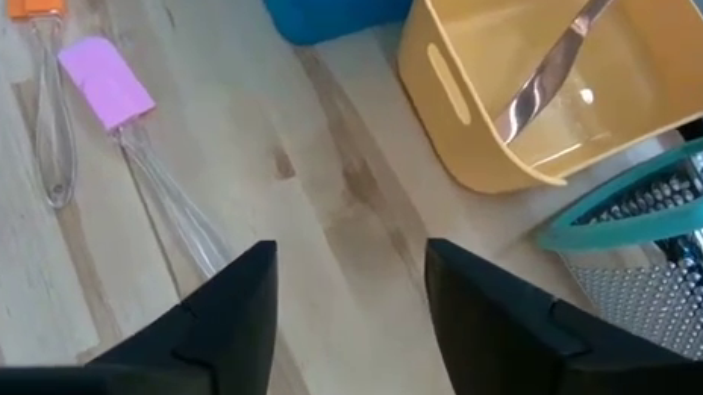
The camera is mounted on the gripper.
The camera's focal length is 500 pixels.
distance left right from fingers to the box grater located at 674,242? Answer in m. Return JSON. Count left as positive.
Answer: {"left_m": -0.15}
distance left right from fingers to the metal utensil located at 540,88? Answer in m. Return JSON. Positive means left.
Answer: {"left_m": -0.13}
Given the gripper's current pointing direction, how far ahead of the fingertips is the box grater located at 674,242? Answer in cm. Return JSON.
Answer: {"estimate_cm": 9}
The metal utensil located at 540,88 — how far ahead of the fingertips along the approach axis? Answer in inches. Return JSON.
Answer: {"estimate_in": 8}
